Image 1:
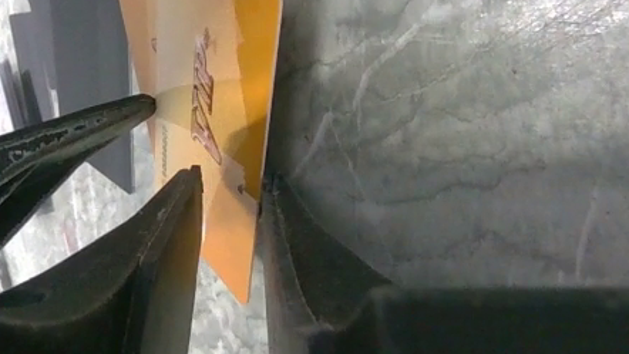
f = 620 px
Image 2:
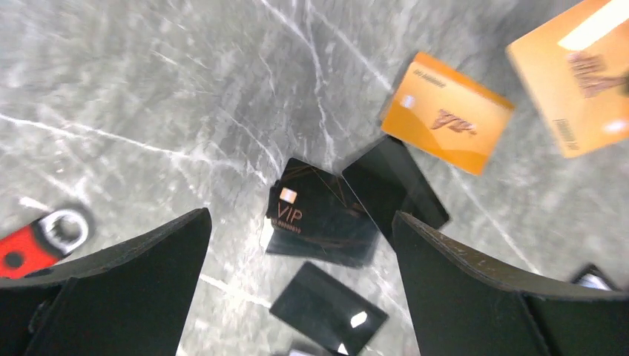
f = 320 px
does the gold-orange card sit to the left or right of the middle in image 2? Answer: Right.
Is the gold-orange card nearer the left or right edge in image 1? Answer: Left.
